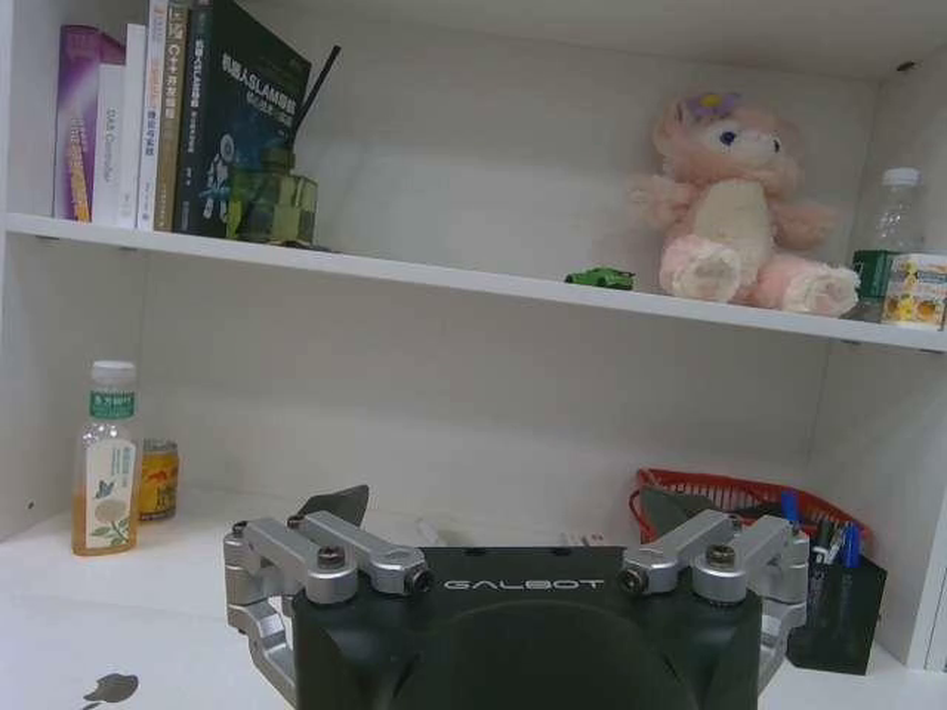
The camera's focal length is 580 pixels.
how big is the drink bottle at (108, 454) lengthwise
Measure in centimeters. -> 20.6 cm
